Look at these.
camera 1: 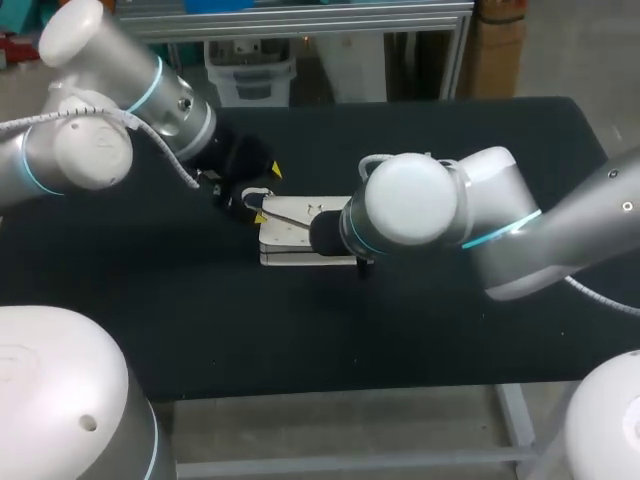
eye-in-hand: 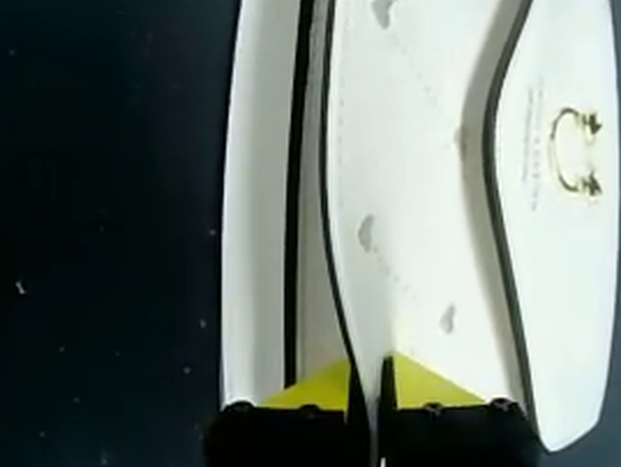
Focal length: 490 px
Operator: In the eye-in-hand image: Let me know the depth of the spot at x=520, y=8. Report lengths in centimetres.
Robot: 12.0
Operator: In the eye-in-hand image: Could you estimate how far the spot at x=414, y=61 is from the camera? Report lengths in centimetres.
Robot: 10.4
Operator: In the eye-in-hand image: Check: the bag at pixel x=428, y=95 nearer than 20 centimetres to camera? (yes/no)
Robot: Yes.
